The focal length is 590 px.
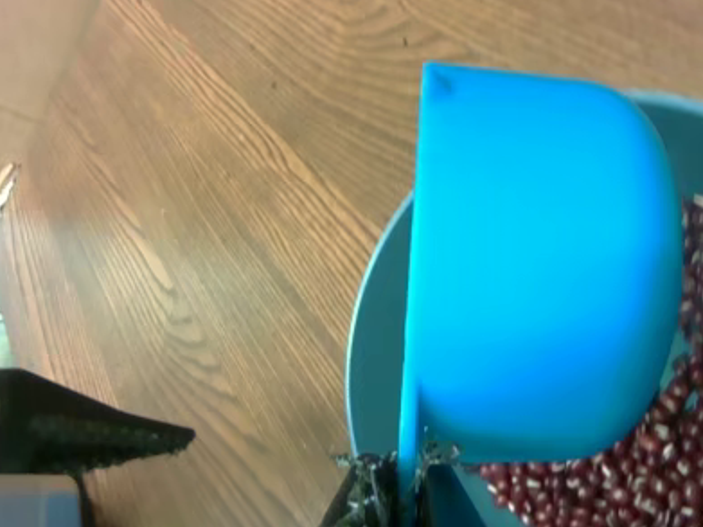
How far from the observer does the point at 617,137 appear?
0.353 feet

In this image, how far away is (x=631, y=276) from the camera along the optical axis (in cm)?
9.9

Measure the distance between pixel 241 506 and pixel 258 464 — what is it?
0.103ft

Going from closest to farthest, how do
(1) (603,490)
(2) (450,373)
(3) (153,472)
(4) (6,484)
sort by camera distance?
(2) (450,373), (4) (6,484), (1) (603,490), (3) (153,472)

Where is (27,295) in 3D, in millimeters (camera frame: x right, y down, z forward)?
(-386, 39, 747)

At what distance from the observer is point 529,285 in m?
0.098

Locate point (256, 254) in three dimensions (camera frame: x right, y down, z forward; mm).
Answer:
(-70, -7, 448)

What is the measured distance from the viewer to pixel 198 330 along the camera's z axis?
48.1 cm

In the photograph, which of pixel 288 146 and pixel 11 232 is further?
pixel 11 232

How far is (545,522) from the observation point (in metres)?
0.206

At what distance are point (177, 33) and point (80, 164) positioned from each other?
0.210 metres

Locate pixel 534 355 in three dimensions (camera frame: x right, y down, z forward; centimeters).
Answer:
(3.2, 1.6, 9.9)

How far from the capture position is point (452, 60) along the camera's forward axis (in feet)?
1.161

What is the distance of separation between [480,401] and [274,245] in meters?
0.345

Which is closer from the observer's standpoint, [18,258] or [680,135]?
[680,135]

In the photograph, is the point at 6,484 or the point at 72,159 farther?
the point at 72,159

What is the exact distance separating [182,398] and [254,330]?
0.321 ft

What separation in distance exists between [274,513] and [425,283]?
330 millimetres

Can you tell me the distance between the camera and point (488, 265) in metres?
0.098

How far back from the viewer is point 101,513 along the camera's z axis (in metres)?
0.526

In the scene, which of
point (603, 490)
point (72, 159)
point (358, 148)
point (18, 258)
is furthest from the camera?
point (18, 258)

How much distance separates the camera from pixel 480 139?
105mm

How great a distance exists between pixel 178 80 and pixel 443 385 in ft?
1.850
